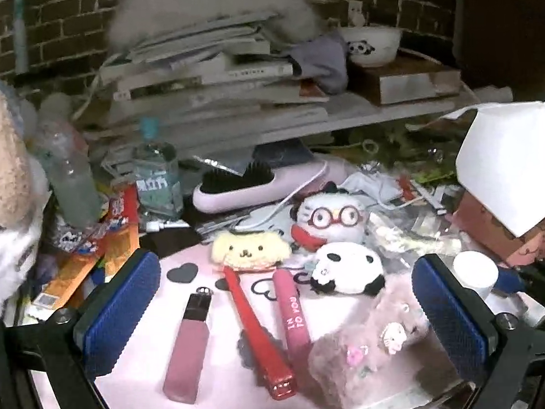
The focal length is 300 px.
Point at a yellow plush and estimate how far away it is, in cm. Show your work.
Position in the image: (246, 252)
Edge pixels: (211, 252), (290, 251)
Apparent span = √((290 − 211)² + (252 − 251)²) = 79 px
Real span ≈ 6.9 cm
Distance from the camera = focal length × real span ÷ apparent span = 300 × 6.9 ÷ 79 = 26.2 cm
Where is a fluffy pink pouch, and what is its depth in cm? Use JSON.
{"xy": [347, 359], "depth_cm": 13.7}
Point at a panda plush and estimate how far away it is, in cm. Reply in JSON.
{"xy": [347, 268], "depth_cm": 22.2}
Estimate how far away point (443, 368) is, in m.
0.156
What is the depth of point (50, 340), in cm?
5.0
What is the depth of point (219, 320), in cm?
20.4
